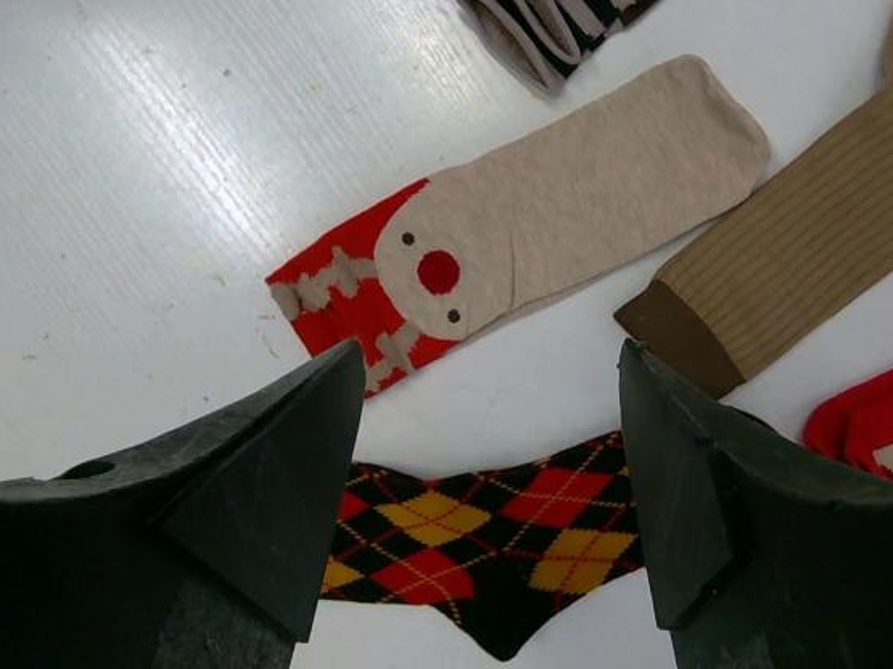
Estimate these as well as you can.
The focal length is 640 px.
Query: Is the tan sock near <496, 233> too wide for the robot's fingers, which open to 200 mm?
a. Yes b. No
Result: b. No
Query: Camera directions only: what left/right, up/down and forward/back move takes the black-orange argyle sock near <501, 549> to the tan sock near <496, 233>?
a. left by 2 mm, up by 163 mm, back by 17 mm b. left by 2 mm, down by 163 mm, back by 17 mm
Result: a. left by 2 mm, up by 163 mm, back by 17 mm
